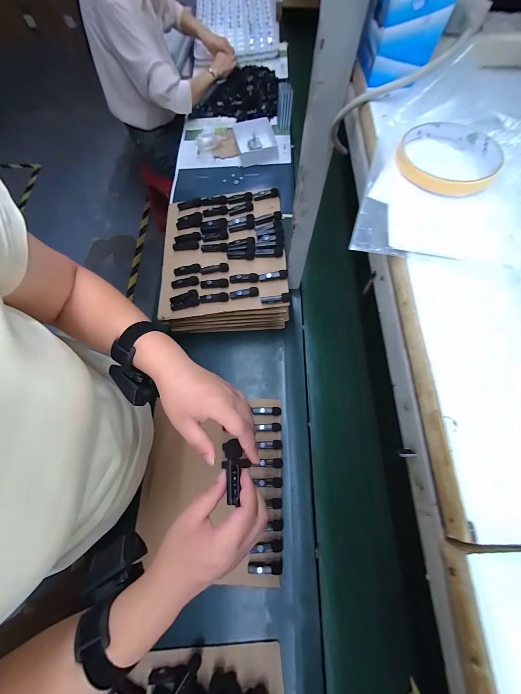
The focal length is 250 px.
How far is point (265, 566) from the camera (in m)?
0.481
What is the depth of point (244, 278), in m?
0.567
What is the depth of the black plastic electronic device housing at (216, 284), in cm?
58.0
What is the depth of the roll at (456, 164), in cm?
21.6
